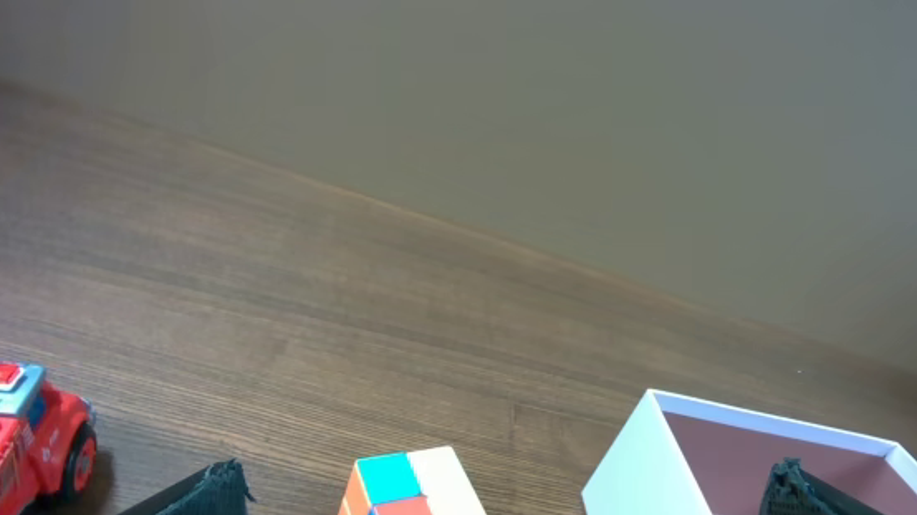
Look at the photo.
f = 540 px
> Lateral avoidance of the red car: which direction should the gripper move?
right
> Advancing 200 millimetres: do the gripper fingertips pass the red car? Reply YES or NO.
YES
